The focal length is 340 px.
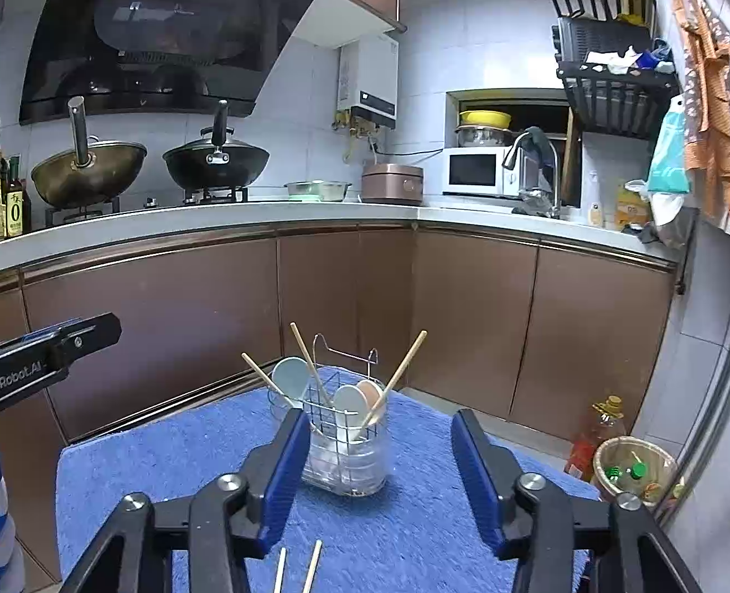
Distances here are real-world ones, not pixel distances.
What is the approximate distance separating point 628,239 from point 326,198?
3.428ft

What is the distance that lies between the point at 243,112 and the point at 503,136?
48.42 inches

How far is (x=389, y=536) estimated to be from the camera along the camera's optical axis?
30.2 cm

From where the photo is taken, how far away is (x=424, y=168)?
173.5 centimetres

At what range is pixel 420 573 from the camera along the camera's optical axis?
9.89 inches

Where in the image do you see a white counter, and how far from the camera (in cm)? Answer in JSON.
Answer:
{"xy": [275, 217], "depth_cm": 74.5}

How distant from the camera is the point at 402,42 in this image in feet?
5.418

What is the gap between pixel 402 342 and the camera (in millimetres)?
1302

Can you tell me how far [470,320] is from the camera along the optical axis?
1151mm

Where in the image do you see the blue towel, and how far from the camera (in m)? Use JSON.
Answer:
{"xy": [414, 554], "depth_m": 0.276}

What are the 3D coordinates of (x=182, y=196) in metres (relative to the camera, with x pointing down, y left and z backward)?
(-0.378, 0.663, -1.074)

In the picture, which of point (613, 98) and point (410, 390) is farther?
point (410, 390)

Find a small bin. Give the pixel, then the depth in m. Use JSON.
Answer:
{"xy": [635, 471], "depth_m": 0.471}

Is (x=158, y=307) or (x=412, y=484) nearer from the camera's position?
(x=412, y=484)

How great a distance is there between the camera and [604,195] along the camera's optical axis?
46.25 inches

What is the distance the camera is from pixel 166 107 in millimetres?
898

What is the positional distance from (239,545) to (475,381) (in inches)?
48.18

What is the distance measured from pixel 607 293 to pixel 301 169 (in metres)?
1.323

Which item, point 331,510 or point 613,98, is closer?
point 331,510

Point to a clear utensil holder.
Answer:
(346, 457)

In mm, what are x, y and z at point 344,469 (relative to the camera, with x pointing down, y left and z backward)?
(193, 25, -345)

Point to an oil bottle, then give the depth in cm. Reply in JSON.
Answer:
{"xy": [594, 432], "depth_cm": 74.9}
